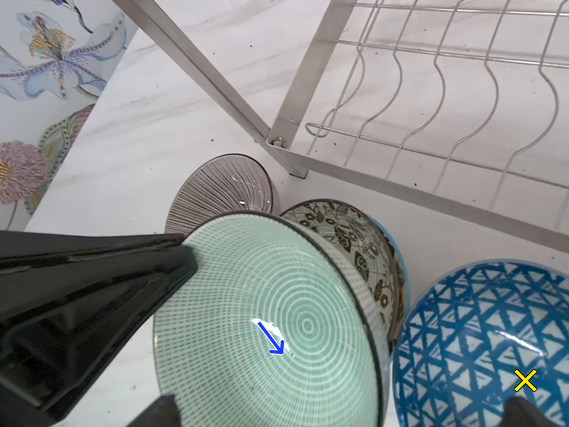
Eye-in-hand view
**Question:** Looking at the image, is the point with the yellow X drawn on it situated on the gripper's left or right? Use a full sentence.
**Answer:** Horizontally, the point with the yellow X drawn on it is offset from the gripper to the right.

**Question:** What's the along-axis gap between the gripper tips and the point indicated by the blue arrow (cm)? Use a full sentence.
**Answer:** In the gripper's forward direction, the gap from the tips to the point indicated by the blue arrow measures 6.7 centimetres.

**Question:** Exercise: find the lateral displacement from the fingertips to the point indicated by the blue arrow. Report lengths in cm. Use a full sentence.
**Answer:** To line the gripper up with the point indicated by the blue arrow, it needs to move 2.5 centimetres left.

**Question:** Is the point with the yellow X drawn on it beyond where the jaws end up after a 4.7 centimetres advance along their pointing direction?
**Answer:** Yes.

